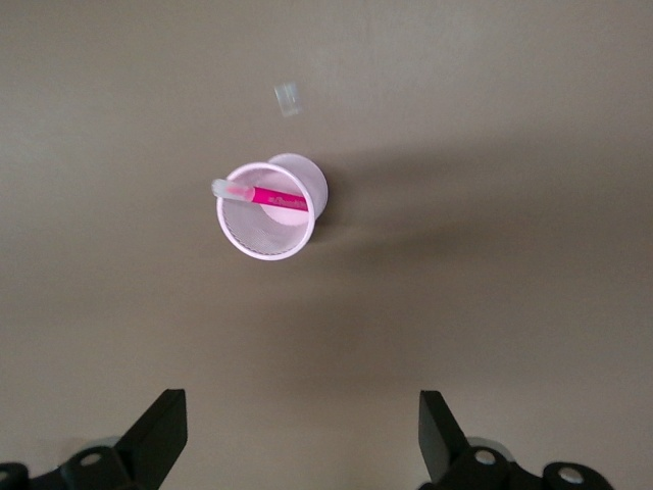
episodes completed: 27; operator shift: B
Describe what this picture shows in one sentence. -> A pale pink cup with a bright pink, marker-like item in it sits on a plain beige surface, with two black gripper fingers at the bottom edge.
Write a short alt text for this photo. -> Pink cup between robot gripper fingers
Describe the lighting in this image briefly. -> Dim and soft, with blurry shadows
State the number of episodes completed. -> 27 episodes
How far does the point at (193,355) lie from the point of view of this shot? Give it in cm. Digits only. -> 54.1
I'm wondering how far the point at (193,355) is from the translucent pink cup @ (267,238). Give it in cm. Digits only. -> 24.2
